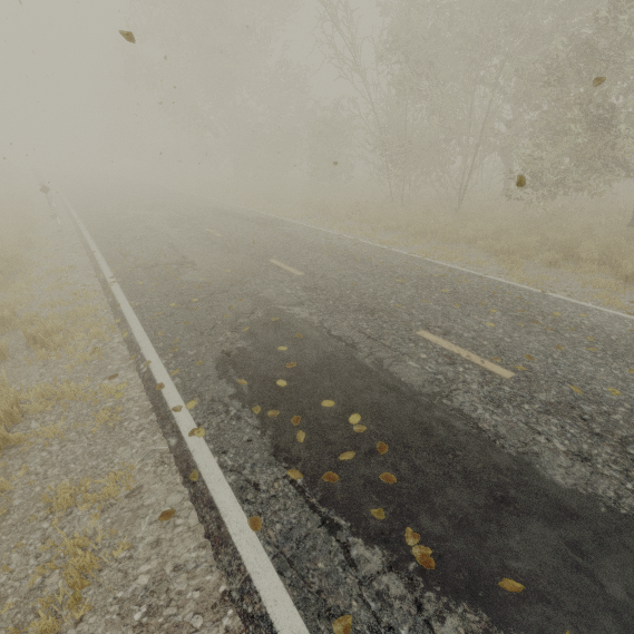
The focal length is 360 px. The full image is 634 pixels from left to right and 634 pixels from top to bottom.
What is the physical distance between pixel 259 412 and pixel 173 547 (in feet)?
5.00

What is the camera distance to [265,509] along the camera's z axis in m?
3.05

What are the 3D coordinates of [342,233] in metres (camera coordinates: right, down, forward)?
(0.95, -3.11, 13.26)

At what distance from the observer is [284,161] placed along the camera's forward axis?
28.7m

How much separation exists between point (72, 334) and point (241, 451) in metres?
4.47

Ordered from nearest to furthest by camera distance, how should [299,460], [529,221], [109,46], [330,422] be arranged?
1. [299,460]
2. [330,422]
3. [529,221]
4. [109,46]

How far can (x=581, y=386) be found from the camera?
14.3ft

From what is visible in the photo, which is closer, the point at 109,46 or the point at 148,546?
the point at 148,546

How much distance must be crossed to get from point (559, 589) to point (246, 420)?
118 inches

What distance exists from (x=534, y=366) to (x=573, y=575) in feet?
9.12

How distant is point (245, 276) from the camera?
8207mm

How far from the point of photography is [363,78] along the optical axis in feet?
48.6

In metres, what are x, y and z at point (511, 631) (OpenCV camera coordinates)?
(1.22, 1.97, 2.24)

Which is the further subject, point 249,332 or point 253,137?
point 253,137

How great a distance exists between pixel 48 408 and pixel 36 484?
1.26 meters

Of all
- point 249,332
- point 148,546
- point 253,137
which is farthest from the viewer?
point 253,137

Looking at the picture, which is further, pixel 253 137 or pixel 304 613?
pixel 253 137

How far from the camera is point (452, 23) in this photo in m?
14.5

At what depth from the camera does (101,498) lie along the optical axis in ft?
11.0

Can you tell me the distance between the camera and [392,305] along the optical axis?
660 centimetres

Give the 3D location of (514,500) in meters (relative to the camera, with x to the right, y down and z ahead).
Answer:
(1.66, 1.55, 3.01)

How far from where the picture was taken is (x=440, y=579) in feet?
8.23
